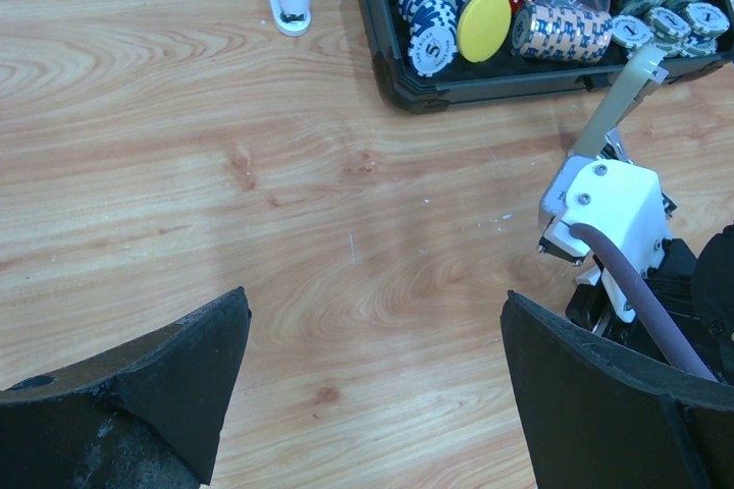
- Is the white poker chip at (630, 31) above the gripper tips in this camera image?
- yes
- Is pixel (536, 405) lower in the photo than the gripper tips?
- yes
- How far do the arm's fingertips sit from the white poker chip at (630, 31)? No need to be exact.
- 0.37 metres
